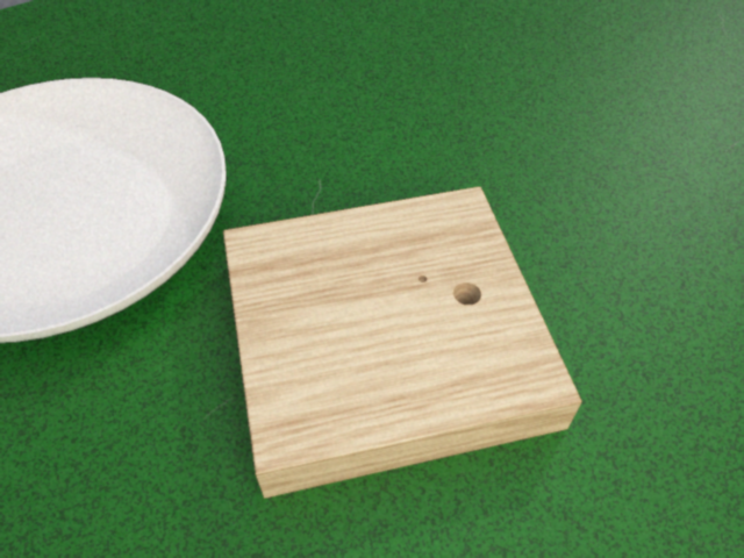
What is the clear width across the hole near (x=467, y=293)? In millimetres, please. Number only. 13
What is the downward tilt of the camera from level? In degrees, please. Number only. 52
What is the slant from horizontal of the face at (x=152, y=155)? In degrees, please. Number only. 16
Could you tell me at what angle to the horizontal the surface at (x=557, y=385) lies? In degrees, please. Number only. 0
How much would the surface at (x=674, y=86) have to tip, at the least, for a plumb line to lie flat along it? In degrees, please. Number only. 90
